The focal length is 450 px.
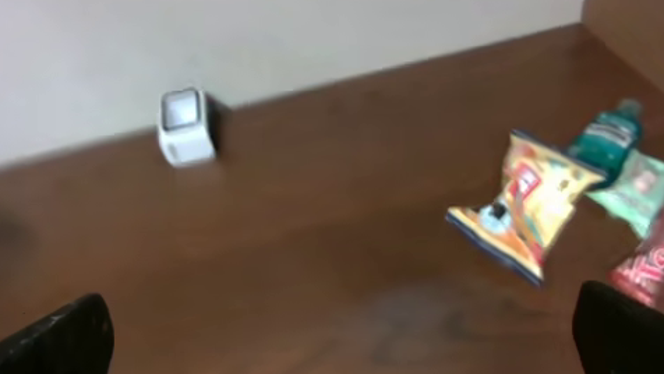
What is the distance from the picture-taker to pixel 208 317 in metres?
0.62

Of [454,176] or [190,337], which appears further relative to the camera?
[454,176]

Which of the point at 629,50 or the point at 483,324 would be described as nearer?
the point at 483,324

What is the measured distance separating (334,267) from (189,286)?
211mm

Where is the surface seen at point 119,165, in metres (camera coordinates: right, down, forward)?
(-0.407, -0.042, 0.865)

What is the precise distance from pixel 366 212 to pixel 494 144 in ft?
0.79

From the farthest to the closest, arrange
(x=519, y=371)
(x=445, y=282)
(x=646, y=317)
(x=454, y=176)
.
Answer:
(x=454, y=176)
(x=445, y=282)
(x=519, y=371)
(x=646, y=317)

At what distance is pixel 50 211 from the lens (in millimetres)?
813

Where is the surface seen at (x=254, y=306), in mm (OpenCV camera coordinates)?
(-104, 159, 617)

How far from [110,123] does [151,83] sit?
13.0 cm

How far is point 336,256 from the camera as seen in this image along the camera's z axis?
645 mm

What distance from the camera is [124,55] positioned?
801 millimetres

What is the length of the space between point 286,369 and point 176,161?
0.43 meters

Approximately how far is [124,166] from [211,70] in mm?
246

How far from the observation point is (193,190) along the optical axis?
784 mm

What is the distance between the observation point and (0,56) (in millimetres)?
763

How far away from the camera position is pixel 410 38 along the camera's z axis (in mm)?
879

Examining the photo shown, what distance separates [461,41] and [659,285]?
1.866 feet

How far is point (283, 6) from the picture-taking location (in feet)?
2.59

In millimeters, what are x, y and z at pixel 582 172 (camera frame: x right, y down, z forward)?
(338, -20, 606)

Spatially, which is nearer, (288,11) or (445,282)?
(445,282)

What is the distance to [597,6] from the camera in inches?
33.08

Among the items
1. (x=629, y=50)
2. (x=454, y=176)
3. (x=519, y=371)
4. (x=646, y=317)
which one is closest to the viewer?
(x=646, y=317)
